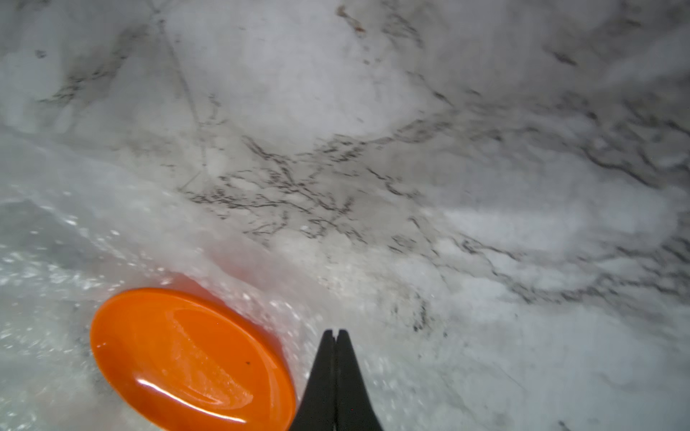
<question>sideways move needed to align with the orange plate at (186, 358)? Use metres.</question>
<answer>0.125 metres to the left</answer>
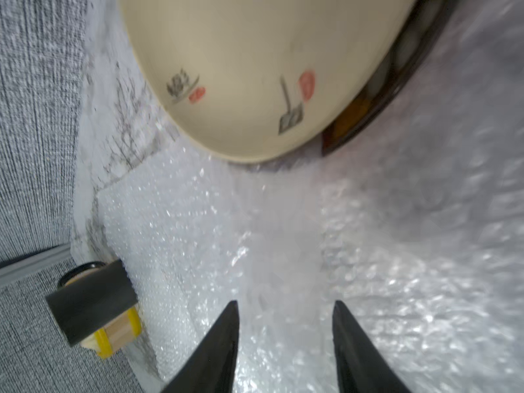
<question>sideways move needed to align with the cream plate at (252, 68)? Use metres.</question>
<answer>0.018 metres to the left</answer>
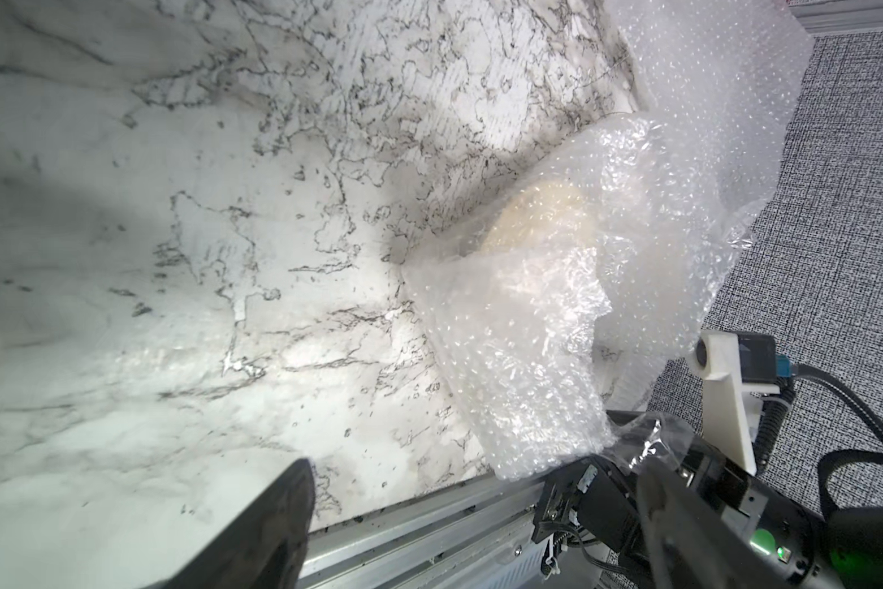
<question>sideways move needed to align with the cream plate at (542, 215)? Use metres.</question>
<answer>0.040 metres to the right</answer>
